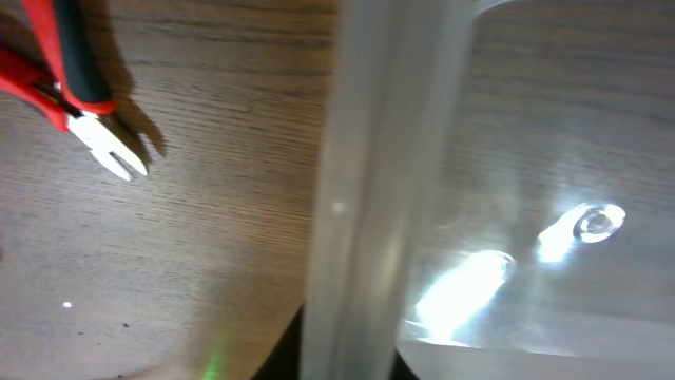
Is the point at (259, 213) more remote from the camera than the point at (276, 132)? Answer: yes
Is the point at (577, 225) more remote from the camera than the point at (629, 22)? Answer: yes
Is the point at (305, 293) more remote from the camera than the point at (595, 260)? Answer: yes
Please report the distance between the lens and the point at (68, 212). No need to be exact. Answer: 16 cm
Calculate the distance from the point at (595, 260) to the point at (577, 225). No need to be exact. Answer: 3 cm
